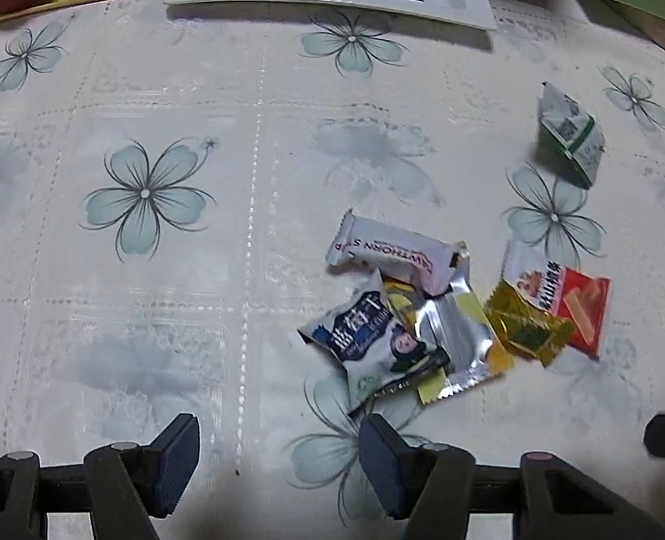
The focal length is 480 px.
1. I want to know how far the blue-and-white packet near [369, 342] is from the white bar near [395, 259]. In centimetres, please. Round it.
5 cm
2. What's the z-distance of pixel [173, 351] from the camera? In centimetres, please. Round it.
23 cm
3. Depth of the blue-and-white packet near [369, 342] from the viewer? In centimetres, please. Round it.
21 cm
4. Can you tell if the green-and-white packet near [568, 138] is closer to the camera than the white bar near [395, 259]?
no
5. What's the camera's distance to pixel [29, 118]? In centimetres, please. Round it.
27 cm
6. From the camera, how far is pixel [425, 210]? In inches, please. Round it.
11 in
